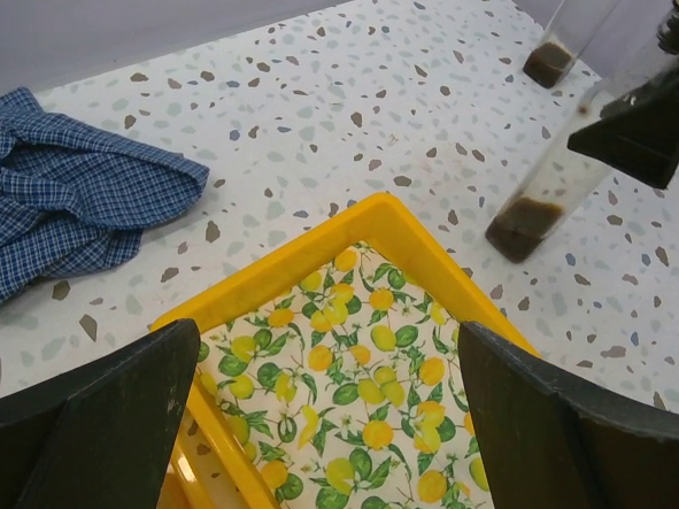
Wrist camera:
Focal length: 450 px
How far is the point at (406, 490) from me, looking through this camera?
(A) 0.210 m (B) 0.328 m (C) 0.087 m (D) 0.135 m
(B)

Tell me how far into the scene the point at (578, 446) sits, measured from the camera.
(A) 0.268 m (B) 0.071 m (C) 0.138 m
(B)

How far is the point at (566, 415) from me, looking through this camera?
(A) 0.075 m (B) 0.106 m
(A)

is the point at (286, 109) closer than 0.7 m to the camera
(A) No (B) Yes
(B)

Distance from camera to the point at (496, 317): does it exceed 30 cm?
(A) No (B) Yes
(B)

